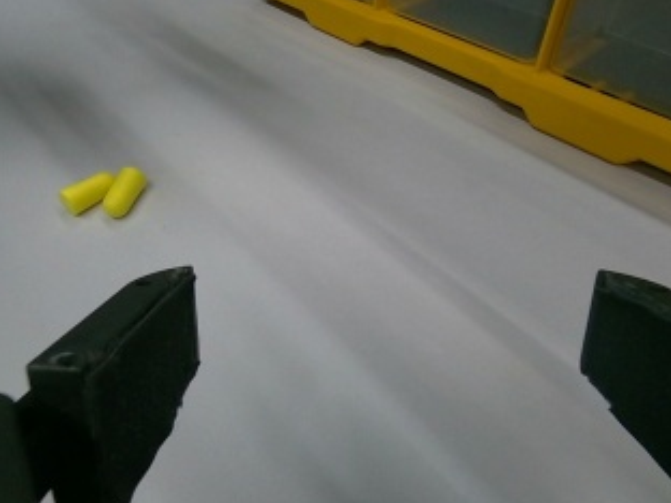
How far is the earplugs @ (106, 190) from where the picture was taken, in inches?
About 8.6 in
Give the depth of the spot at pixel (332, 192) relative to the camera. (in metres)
About 0.223 m
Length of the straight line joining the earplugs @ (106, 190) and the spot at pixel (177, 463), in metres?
About 0.134 m
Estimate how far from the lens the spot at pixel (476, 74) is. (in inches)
About 10.6 in
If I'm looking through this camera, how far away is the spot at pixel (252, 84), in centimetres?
About 29.6 cm
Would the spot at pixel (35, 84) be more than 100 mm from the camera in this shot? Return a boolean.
True
